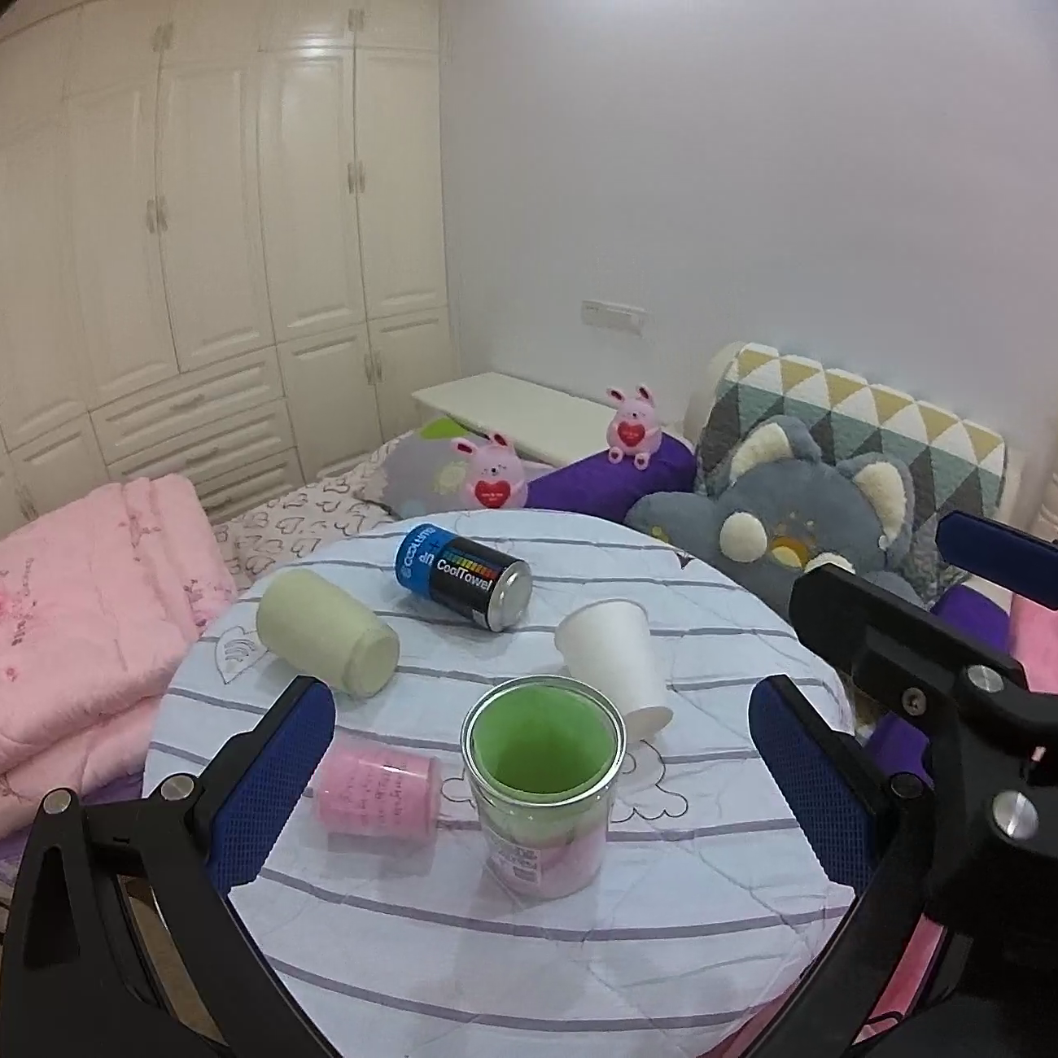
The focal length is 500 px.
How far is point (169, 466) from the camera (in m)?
1.489
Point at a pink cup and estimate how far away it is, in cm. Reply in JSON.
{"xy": [370, 788], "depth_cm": 24.3}
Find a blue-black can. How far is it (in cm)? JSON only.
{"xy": [478, 582], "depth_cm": 39.6}
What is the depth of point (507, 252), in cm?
162.0
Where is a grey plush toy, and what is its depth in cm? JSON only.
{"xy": [791, 512], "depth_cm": 80.1}
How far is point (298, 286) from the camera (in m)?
1.563
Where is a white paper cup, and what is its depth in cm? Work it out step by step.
Position in the image: (605, 644)
Opposite edges: (593, 603), (630, 740)
Span in pixels = sqrt((630 - 593)**2 + (740 - 603)**2) = 142 px
True span ~ 9.7 cm
Distance = focal length * true span / span in pixels = 500 * 9.7 / 142 = 34.2 cm
